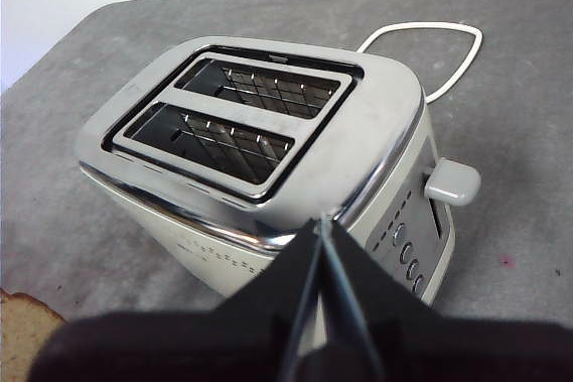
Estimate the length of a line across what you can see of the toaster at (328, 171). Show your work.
Actual size ≈ 27.2 cm
Edges: (79, 158), (479, 180)
Apparent size = √((479 − 79)² + (180 − 158)²) = 401 px
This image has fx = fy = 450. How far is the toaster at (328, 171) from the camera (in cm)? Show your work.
Distance = focal length × actual size ÷ apparent size = 450 × 27.2 ÷ 401 = 30.5 cm
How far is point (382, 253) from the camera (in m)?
0.256
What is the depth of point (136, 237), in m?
0.512
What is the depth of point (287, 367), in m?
0.075
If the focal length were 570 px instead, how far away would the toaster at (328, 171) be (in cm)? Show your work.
Distance = focal length × actual size ÷ apparent size = 570 × 27.2 ÷ 401 = 38.7 cm
